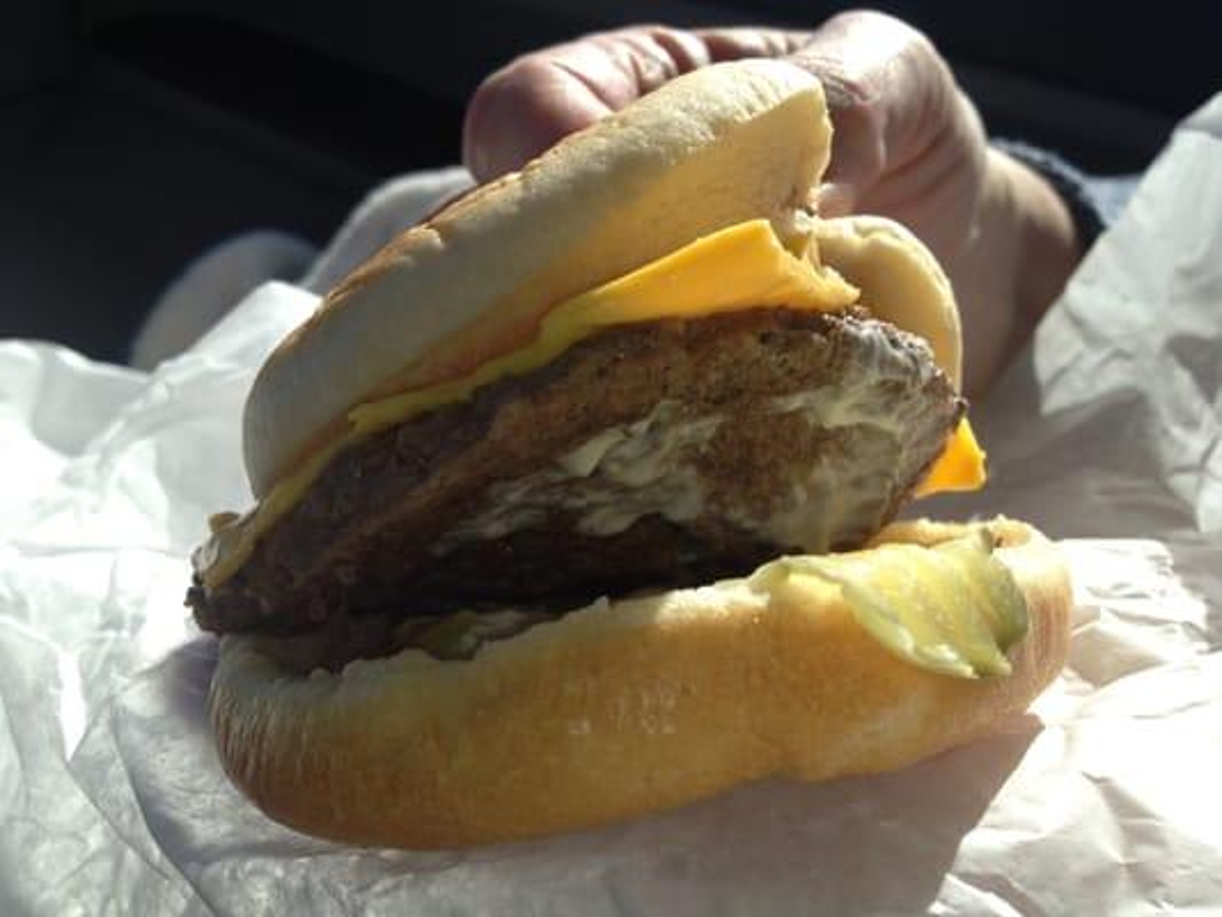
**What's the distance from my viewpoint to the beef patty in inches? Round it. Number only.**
12

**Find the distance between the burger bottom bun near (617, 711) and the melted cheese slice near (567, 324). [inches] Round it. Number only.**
2

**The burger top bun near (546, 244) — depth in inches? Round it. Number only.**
11

